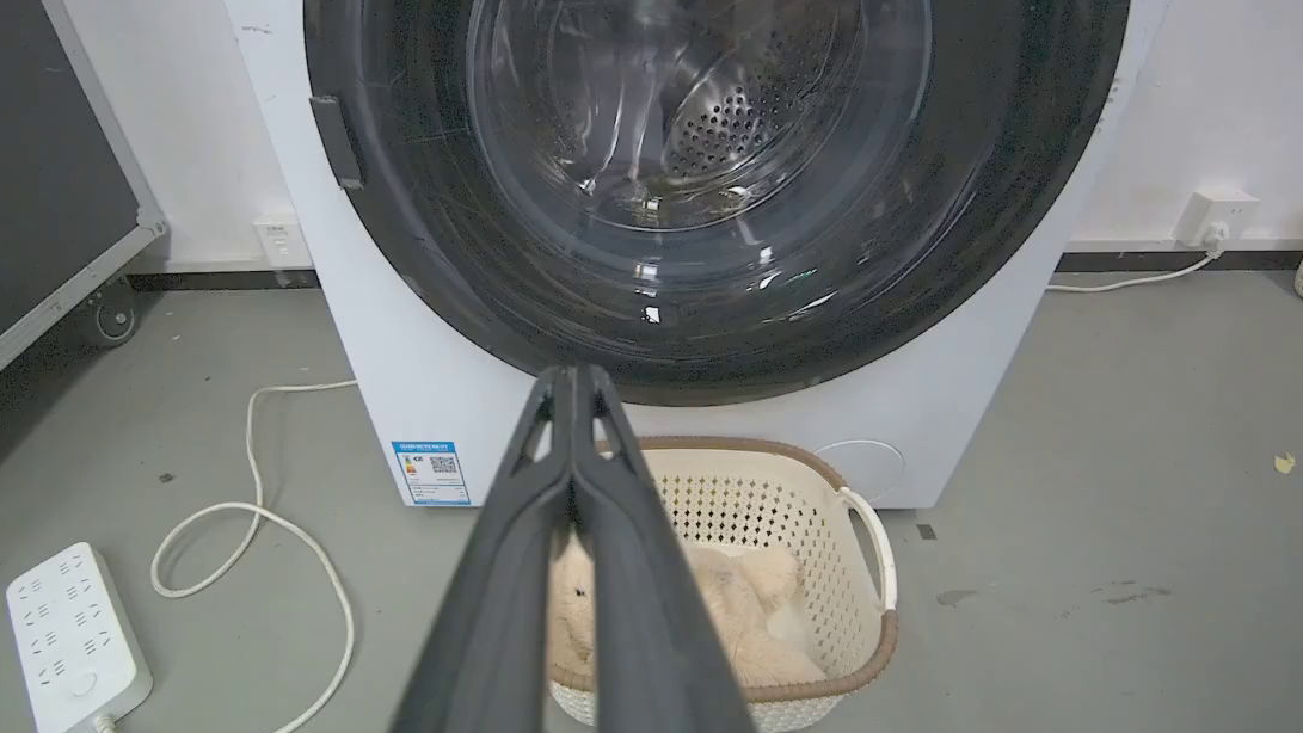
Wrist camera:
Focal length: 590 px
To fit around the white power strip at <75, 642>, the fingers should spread 0.110 m.
